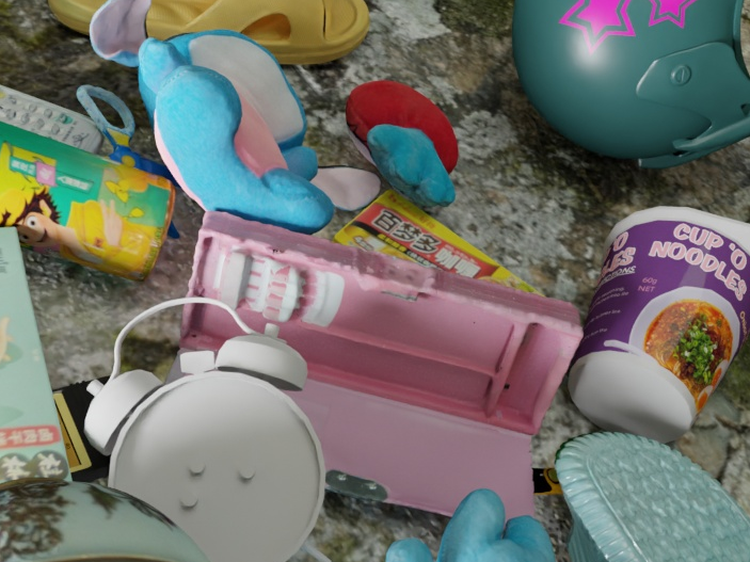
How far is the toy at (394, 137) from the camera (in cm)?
72.2
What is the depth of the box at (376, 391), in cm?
56.1
